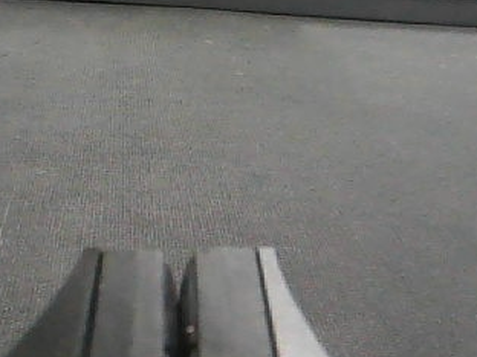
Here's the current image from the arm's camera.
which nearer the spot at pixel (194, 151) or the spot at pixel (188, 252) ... The spot at pixel (188, 252).
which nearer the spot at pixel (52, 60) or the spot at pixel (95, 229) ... The spot at pixel (95, 229).
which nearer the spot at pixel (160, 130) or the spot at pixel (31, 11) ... The spot at pixel (160, 130).
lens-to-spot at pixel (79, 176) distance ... 505 mm.
